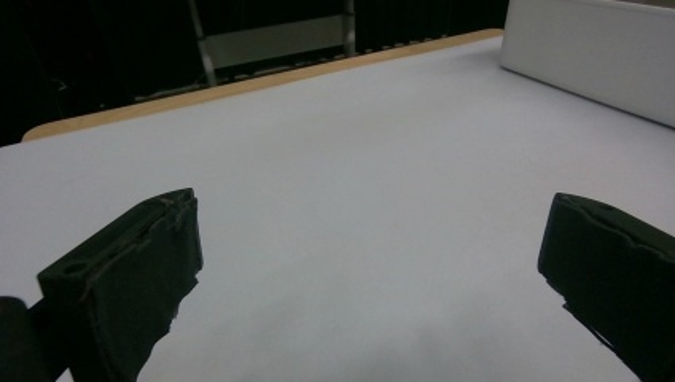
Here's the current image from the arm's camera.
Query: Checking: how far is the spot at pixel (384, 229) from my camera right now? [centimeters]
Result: 23.2 cm
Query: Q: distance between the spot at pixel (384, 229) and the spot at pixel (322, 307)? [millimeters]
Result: 70 mm
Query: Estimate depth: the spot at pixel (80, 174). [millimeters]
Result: 297 mm
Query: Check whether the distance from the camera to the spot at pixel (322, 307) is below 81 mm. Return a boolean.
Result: false
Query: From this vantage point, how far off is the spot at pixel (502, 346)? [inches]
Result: 6.6 in
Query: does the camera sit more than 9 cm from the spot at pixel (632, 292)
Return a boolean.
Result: false
